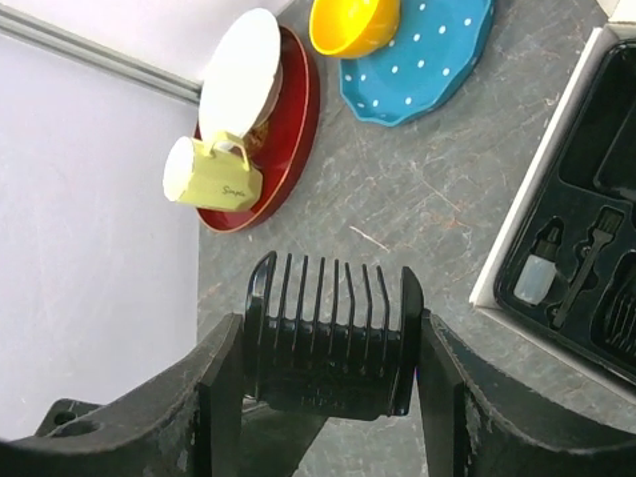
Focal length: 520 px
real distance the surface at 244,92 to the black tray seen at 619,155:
54.9 cm
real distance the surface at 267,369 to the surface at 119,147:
82.4 cm
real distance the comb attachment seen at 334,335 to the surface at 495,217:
33.3 cm
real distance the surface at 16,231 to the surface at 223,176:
32.3 cm
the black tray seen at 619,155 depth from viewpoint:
34.7 cm
